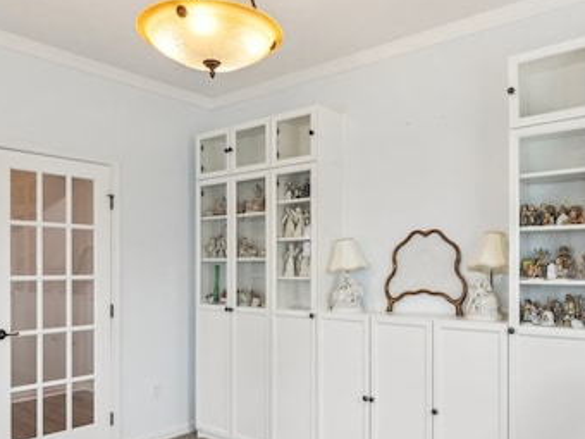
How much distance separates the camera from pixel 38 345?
3.57 meters

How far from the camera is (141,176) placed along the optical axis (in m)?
4.23

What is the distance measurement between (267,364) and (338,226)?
1096 millimetres

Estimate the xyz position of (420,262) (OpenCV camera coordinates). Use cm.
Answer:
(82, 28, 335)

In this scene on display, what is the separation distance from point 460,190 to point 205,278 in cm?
216

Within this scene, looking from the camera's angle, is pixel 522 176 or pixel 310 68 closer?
pixel 522 176

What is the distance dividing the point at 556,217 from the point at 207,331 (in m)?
2.68

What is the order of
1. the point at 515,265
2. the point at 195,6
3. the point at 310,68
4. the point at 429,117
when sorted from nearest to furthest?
the point at 195,6 < the point at 515,265 < the point at 429,117 < the point at 310,68

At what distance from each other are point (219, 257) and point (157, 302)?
60 centimetres

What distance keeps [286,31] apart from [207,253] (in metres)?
1.82

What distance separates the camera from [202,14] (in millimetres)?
1797

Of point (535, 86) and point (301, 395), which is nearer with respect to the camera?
point (535, 86)

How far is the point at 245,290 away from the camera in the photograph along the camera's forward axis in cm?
408

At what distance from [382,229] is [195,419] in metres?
2.26

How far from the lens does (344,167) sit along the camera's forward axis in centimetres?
378

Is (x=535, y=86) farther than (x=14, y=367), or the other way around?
(x=14, y=367)

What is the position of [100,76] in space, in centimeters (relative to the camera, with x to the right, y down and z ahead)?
(-137, -101, 405)

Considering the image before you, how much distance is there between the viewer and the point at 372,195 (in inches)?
143

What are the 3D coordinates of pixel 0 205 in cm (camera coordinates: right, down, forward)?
(-181, -7, 347)

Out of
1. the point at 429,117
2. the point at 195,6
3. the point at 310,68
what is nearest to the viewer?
the point at 195,6

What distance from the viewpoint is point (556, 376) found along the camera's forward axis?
2450mm

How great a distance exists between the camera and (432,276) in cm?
328

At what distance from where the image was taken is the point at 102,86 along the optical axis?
160 inches
